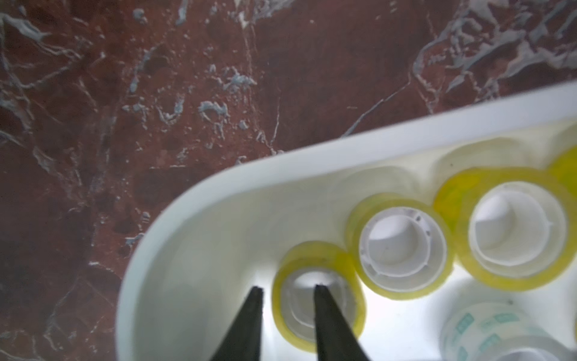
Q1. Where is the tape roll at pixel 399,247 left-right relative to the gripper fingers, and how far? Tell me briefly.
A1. 57 millimetres right, more or less.

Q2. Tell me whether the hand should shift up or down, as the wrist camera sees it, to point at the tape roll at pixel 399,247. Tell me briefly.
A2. Go up.

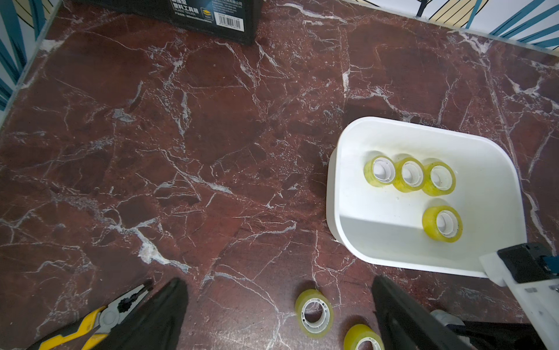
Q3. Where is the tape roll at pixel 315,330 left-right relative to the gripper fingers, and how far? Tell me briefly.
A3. 44 millimetres right, more or less.

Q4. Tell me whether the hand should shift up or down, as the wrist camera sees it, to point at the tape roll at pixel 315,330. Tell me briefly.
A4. Go down.

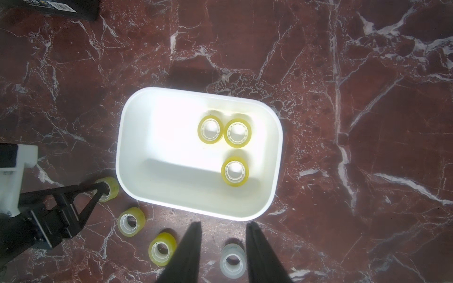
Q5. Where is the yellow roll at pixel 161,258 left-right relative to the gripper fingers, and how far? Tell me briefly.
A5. 116 millimetres left, more or less.

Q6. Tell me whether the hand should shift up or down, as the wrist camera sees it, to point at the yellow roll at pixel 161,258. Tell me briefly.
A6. Go down.

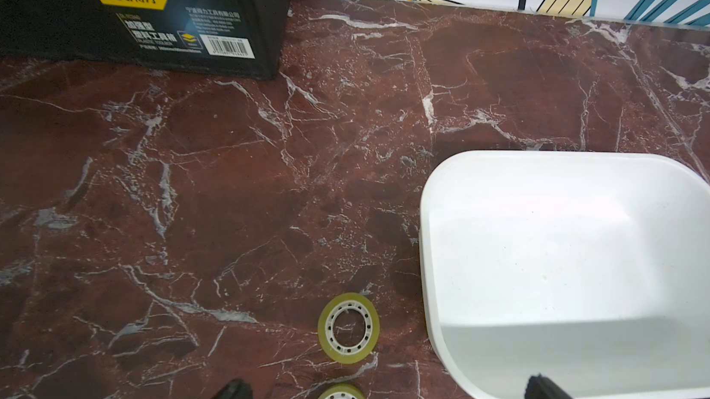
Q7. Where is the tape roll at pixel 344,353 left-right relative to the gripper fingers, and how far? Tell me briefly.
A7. 32 millimetres left, more or less.

